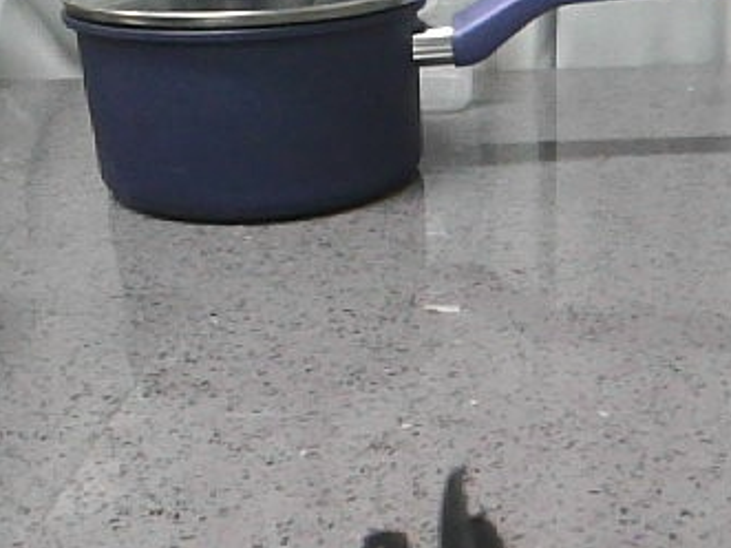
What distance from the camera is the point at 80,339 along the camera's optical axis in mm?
383

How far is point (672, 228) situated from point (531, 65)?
0.31 meters

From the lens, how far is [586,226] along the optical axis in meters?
0.46

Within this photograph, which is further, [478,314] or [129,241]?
[129,241]

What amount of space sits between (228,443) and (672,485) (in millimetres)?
124

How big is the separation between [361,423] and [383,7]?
212 mm

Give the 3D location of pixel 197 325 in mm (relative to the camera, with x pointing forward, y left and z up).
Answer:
(387, 59, -18)

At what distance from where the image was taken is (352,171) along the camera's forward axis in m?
0.48

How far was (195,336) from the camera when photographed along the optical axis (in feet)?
1.25

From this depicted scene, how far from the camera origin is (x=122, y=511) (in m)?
0.28

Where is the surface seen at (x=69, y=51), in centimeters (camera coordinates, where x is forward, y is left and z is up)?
(82.0, 21.7, 16.3)

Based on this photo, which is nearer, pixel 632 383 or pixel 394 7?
pixel 632 383

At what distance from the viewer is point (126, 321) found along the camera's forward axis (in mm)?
395

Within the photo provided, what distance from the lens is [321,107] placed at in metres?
0.46

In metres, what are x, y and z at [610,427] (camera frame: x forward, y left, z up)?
(0.306, -0.070, -0.044)

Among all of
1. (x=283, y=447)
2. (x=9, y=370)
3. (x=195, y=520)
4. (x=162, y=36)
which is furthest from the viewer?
(x=162, y=36)

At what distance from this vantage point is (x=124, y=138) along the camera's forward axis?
1.584 feet

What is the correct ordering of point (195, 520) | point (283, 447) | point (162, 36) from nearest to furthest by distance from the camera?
point (195, 520) → point (283, 447) → point (162, 36)

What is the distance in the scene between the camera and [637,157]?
539 mm

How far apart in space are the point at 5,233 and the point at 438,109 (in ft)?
0.88

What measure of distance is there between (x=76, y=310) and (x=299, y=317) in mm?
84

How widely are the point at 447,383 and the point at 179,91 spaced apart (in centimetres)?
19.1

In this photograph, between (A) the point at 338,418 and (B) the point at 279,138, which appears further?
(B) the point at 279,138
